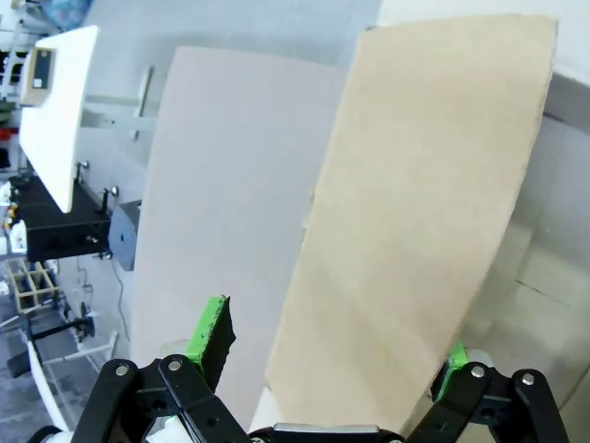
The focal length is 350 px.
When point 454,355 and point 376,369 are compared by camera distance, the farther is point 376,369.
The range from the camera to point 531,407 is 8cm.
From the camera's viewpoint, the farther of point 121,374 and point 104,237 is point 104,237.
